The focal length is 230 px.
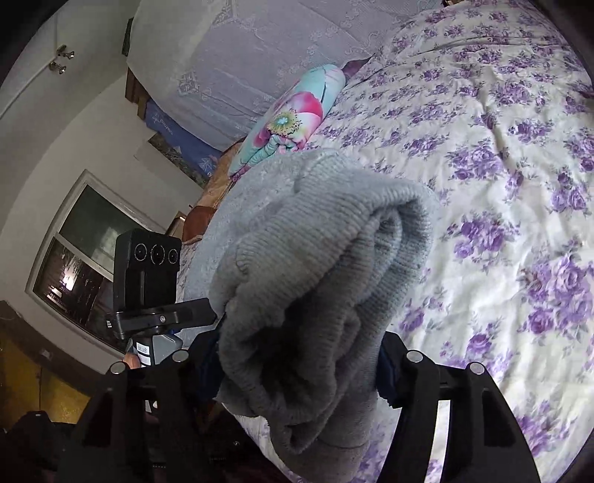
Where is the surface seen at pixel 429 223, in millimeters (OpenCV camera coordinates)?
(50, -12, 77)

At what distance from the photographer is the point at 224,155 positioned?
106.7 cm

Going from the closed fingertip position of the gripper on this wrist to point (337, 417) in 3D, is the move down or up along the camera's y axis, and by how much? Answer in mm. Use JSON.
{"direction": "down", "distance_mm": 47}

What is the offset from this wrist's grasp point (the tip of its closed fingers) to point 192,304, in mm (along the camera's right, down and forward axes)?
(-72, -3, 9)

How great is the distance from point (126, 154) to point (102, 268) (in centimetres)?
97.4

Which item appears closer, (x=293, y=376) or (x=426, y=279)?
(x=293, y=376)

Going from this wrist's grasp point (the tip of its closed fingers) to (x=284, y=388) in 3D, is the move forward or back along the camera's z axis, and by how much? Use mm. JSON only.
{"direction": "back", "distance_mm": 41}

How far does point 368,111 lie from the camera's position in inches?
17.12

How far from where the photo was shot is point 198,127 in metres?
1.081

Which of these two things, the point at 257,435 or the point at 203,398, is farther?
the point at 257,435

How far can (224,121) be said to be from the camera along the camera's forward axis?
1.025 meters

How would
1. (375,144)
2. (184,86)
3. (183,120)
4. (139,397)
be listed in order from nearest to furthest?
(139,397) → (375,144) → (184,86) → (183,120)

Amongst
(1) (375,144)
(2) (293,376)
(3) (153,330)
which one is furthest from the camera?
(1) (375,144)

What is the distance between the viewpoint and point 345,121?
1.570 feet

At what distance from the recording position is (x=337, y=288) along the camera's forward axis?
2.93 inches

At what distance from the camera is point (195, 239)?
912 mm

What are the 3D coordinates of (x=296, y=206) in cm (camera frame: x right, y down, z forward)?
(-0.1, -1.6, 7.8)

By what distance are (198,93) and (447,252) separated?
1.232m

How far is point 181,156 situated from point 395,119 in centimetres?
178.9

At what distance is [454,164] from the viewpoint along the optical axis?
0.189 metres

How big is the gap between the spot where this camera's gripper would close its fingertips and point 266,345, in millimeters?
43

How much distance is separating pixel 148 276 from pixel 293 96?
63.2 centimetres

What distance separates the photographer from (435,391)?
57 mm

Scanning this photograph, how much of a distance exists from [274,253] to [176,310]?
10.1cm

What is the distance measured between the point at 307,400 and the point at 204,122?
4.416ft

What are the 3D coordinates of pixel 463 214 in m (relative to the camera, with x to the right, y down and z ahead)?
(0.144, -0.034, 0.159)
